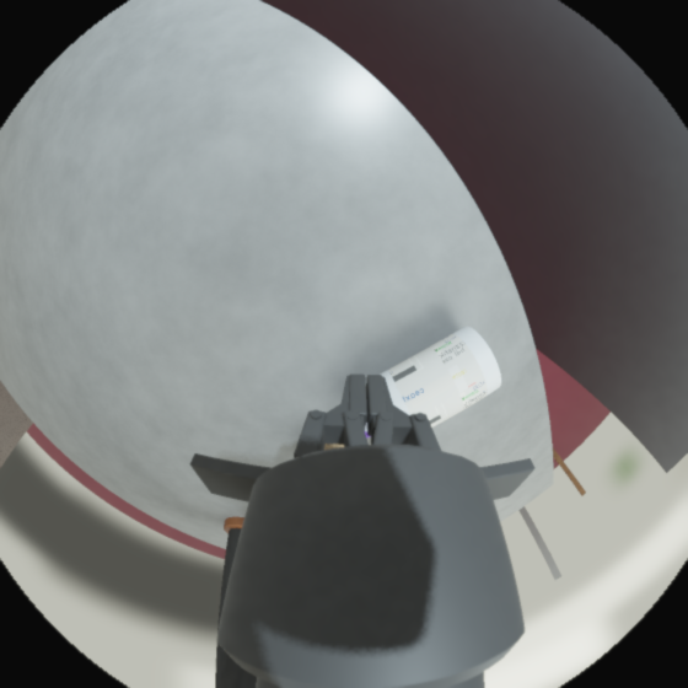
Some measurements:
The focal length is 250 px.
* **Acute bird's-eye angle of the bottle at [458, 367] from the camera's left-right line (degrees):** 29
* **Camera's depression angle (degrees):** 62
